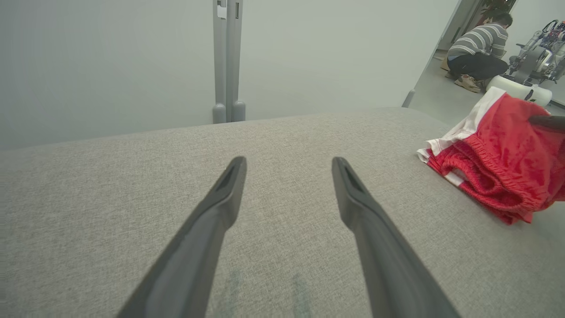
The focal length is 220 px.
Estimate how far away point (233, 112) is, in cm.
65.4
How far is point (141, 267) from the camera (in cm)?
14.3
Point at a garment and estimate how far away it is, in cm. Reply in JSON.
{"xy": [499, 164], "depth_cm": 25.8}
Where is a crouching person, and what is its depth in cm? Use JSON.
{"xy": [479, 49], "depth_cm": 200.4}
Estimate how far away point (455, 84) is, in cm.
218.8
